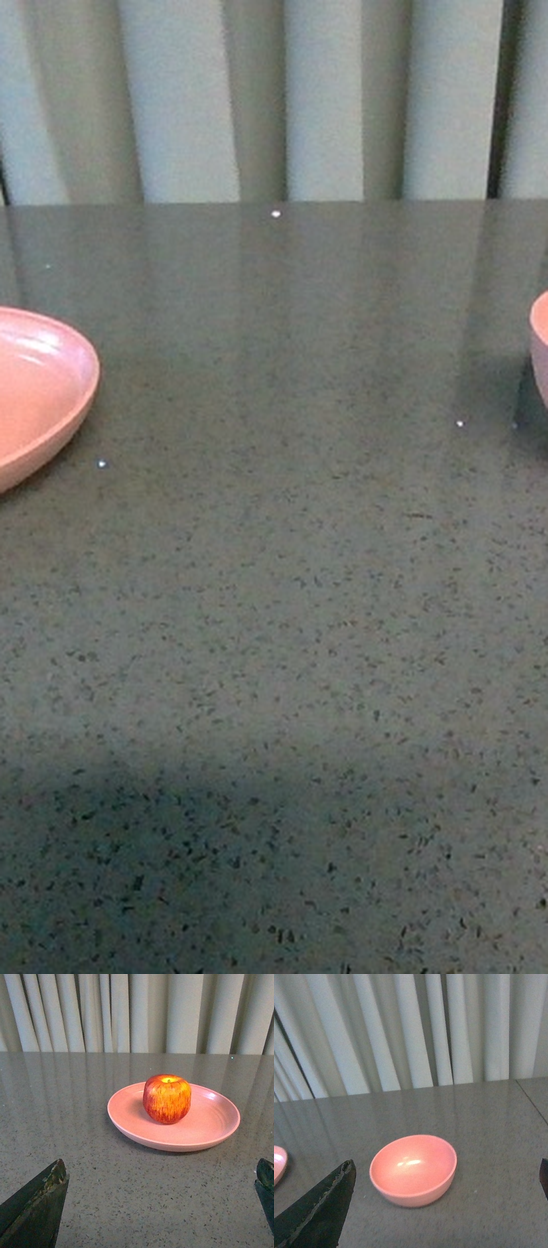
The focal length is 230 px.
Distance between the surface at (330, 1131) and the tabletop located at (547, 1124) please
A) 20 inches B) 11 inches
A) 20 inches
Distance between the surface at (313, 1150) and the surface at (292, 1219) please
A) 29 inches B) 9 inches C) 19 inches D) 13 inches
C) 19 inches
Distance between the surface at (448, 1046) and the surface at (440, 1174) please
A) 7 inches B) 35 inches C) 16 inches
C) 16 inches
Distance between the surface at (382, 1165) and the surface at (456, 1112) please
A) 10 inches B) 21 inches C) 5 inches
A) 10 inches
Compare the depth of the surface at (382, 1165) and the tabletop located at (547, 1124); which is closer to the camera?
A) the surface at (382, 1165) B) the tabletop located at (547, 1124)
A) the surface at (382, 1165)
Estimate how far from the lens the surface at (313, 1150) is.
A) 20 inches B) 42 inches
A) 20 inches
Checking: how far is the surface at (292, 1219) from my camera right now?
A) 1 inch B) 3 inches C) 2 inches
B) 3 inches
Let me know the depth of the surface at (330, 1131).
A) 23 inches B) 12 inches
A) 23 inches
